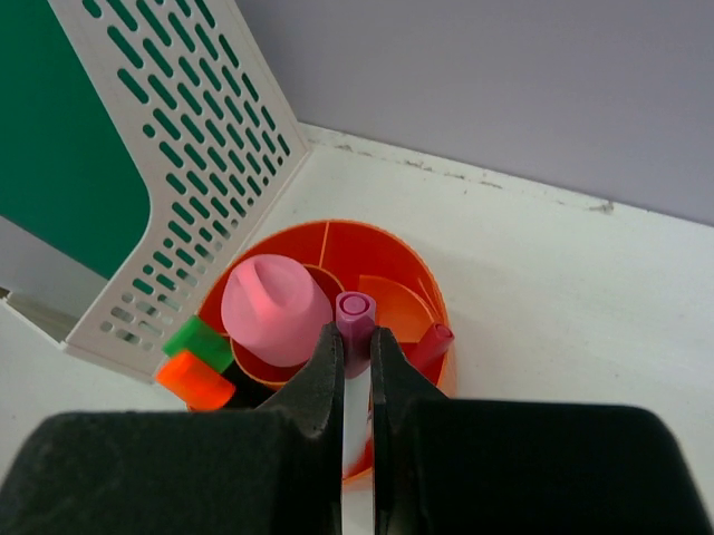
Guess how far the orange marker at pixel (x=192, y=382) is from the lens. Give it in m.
Roughly 0.216 m.
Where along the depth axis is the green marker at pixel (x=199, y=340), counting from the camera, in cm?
Roughly 23.1 cm.
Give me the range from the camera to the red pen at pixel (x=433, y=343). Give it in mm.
Roughly 202 mm.
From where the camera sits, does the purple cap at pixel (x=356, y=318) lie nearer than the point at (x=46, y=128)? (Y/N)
Y.
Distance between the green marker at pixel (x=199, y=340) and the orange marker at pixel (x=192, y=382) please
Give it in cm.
Roughly 2.4 cm.
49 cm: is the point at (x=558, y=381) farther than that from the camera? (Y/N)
N.
